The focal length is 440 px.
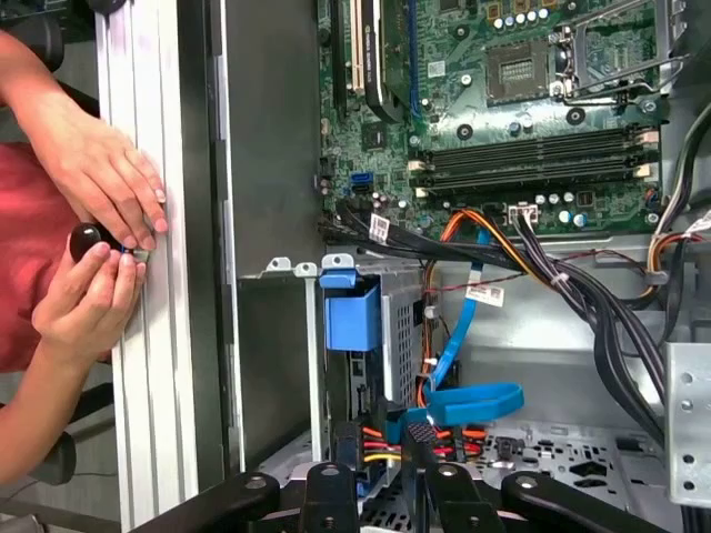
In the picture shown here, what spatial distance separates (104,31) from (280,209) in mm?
393

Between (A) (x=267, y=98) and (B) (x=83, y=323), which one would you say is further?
(B) (x=83, y=323)

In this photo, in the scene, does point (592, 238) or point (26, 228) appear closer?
point (592, 238)

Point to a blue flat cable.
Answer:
(472, 401)

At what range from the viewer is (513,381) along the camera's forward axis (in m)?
0.342

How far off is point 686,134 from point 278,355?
0.309 metres

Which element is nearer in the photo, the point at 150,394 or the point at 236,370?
the point at 236,370

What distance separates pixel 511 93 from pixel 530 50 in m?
0.032

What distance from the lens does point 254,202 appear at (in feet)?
0.862

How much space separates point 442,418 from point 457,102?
251 mm

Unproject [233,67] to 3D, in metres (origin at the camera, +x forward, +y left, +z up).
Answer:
(0.241, 0.066, 0.114)

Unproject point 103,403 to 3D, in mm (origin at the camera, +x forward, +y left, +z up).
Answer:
(865, 496, -260)

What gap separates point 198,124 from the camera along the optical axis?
231mm

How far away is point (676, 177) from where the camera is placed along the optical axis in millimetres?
278

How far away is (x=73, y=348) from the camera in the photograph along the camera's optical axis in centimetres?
46.7

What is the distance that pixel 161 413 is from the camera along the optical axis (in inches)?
19.10

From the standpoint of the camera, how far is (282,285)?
323mm

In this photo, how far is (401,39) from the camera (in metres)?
0.313
